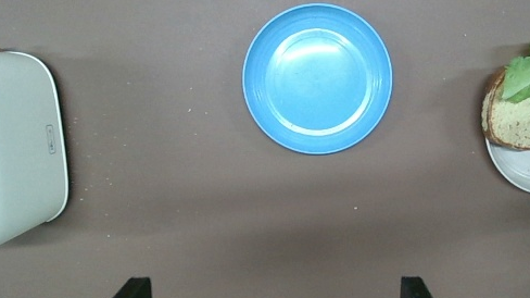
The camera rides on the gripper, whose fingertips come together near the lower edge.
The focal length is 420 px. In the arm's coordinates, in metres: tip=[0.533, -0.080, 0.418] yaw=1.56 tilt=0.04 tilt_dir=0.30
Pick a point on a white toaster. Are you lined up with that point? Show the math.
White toaster: pixel (10, 157)
Going straight down, the gripper lands at: (293, 134)
Error right in the image ≈ -0.309 m
Error up in the image ≈ 0.000 m
Image right, in the arm's axes = (cos(yaw), sin(yaw)) = (cos(1.56), sin(1.56)) = (0.011, 1.000)
Image up, in the arm's axes = (-sin(yaw), cos(yaw)) = (-1.000, 0.011)
Move = error right * image right + error up * image up = -0.309 * (0.011, 1.000) + 0.000 * (-1.000, 0.011) = (-0.003, -0.309) m
Goal = tip + move = (0.533, -0.080) + (-0.003, -0.309) = (0.530, -0.389) m
Length of the move = sqrt((-0.003)^2 + (-0.309)^2) = 0.309 m
Lined up (within 0.02 m)? 0.309 >= 0.02, so no
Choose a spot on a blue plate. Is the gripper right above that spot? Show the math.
Blue plate: pixel (316, 67)
Going straight down, the gripper lands at: (293, 134)
Error right in the image ≈ 0.034 m
Error up in the image ≈ 0.089 m
Image right, in the arm's axes = (cos(yaw), sin(yaw)) = (cos(1.56), sin(1.56)) = (0.011, 1.000)
Image up, in the arm's axes = (-sin(yaw), cos(yaw)) = (-1.000, 0.011)
Move = error right * image right + error up * image up = 0.034 * (0.011, 1.000) + 0.089 * (-1.000, 0.011) = (-0.089, 0.035) m
Goal = tip + move = (0.533, -0.080) + (-0.089, 0.035) = (0.444, -0.045) m
Length of the move = sqrt((-0.089)^2 + 0.035^2) = 0.096 m
Lined up (within 0.02 m)? 0.096 >= 0.02, so no
